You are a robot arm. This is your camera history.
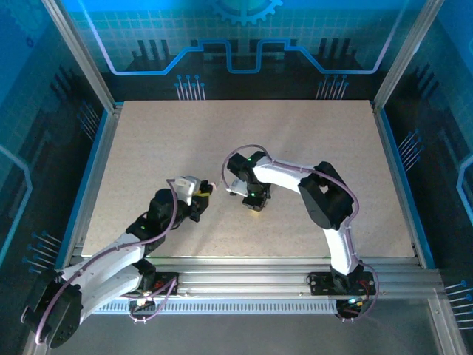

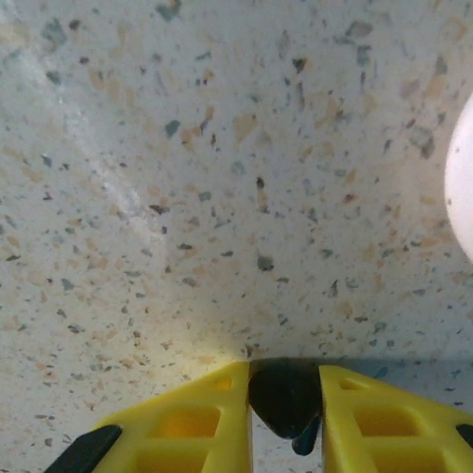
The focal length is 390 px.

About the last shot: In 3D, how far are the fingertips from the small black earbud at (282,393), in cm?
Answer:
0.8 cm
